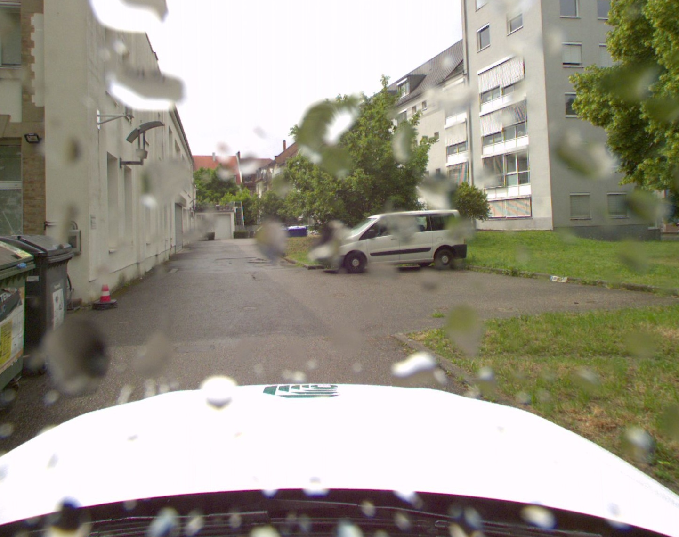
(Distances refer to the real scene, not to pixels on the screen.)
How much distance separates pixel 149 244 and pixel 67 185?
8.00 metres

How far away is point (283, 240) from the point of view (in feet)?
80.0

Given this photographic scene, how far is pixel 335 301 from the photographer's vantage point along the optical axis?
8.57 metres

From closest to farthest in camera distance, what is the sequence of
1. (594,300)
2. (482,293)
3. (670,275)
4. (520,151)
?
(594,300)
(482,293)
(670,275)
(520,151)

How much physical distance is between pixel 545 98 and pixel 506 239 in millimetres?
11092

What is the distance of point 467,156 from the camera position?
35.1m

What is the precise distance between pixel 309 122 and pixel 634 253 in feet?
51.7

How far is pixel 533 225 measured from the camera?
30.0 meters

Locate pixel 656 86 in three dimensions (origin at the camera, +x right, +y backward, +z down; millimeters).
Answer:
(8825, -13278, -5107)

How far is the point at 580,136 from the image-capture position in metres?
28.5

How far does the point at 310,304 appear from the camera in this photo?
821cm

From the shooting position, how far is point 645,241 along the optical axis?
80.8 ft

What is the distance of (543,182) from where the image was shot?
28848mm

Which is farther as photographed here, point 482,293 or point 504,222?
point 504,222

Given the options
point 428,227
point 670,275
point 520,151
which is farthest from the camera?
point 520,151

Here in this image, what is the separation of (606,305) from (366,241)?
8435mm

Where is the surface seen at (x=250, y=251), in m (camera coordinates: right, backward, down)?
(-5.25, -26.15, -0.96)

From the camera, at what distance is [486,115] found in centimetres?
3328

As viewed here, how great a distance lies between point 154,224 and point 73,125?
9817 mm

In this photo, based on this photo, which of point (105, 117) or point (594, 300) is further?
point (105, 117)

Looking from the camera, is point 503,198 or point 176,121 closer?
point 176,121

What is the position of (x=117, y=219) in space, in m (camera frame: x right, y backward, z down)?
(-5.66, -11.01, -1.21)

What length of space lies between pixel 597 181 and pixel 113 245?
28213mm
